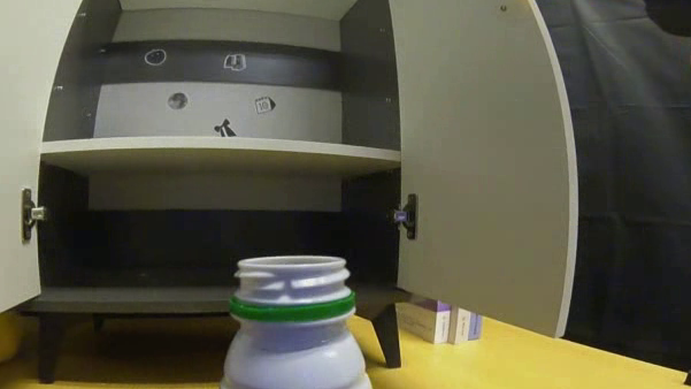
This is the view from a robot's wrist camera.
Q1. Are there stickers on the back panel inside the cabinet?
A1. Yes, there are.

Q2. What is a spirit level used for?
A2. A spirit level is used to check whether a surface is perfectly horizontal or vertical.

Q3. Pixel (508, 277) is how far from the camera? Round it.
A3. About 31 cm

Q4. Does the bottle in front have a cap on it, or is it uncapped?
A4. The bottle is uncapped.

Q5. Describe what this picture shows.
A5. A white plastic bottle with a green ring around its neck stands in front of a small cabinet on a yellow surface, with a few small boxes nearby and a dark sheet of fabric to the right.

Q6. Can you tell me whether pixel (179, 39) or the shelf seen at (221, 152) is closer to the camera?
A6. The shelf seen at (221, 152)

